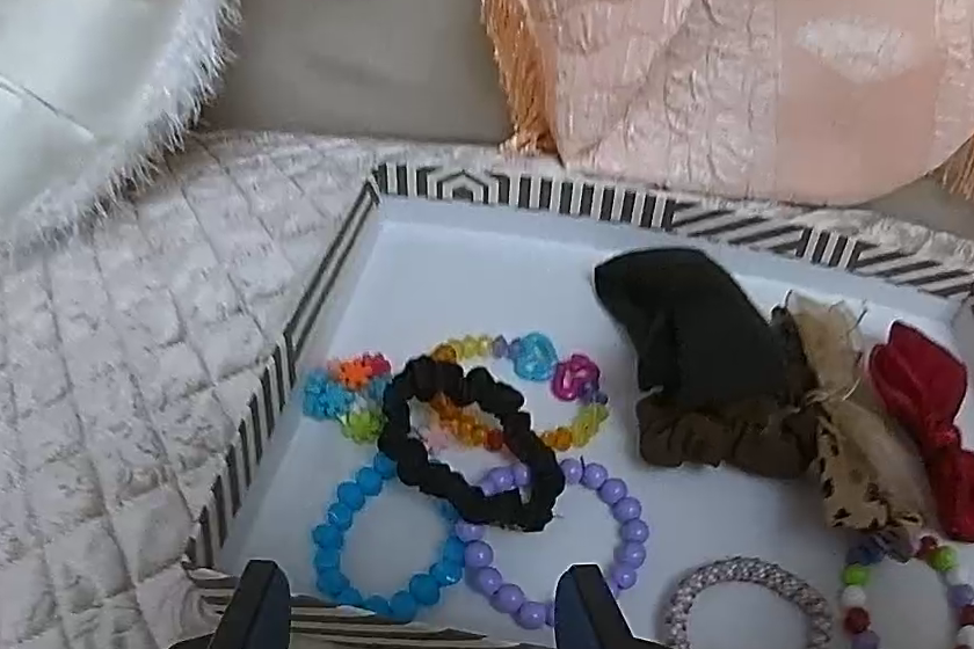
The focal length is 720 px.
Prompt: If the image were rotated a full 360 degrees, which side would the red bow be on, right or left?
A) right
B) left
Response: A

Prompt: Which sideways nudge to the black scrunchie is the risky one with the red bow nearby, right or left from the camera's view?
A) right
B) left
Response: A

